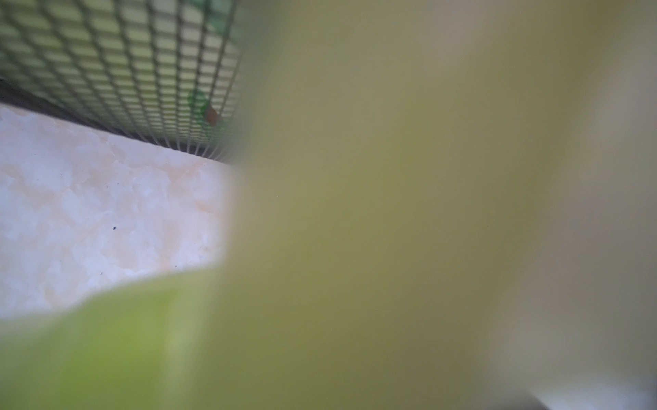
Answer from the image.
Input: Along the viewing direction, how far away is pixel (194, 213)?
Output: Approximately 17.4 centimetres.
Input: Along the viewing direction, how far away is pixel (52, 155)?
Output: Approximately 18.2 centimetres.
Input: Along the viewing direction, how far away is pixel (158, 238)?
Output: Approximately 17.5 centimetres.
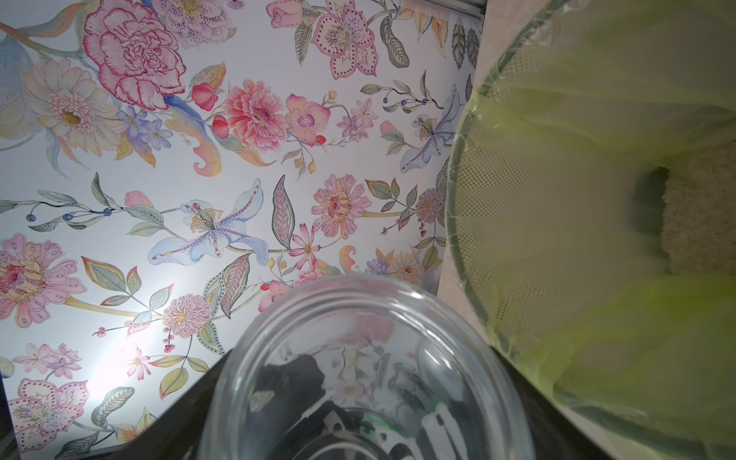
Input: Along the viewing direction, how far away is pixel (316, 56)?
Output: Approximately 54.7 centimetres.
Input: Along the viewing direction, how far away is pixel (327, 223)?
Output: Approximately 63.6 centimetres.
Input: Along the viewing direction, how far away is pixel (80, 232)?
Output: Approximately 49.1 centimetres.
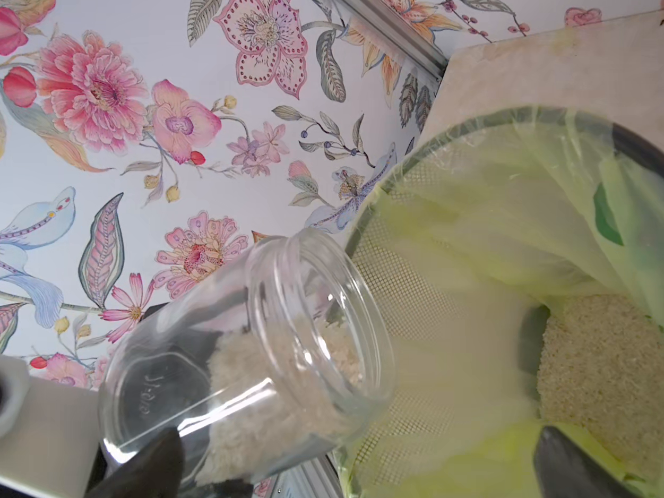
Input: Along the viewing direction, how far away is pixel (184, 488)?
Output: Approximately 12.3 centimetres.
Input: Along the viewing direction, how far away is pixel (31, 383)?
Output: Approximately 16.6 centimetres.
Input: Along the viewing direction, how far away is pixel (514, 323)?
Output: Approximately 33.8 centimetres.
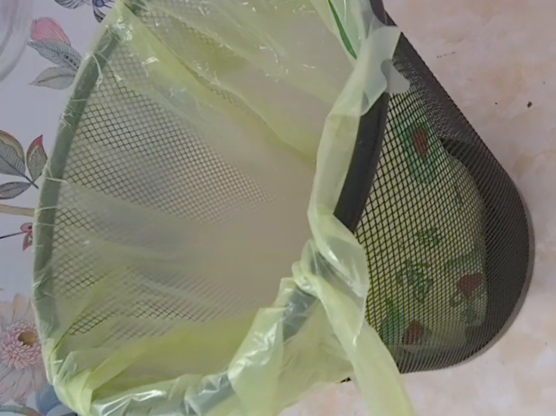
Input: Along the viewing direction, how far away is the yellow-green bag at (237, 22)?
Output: Approximately 30.9 centimetres.
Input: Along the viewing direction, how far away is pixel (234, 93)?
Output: Approximately 34.5 centimetres.
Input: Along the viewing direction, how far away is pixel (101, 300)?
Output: Approximately 30.3 centimetres.
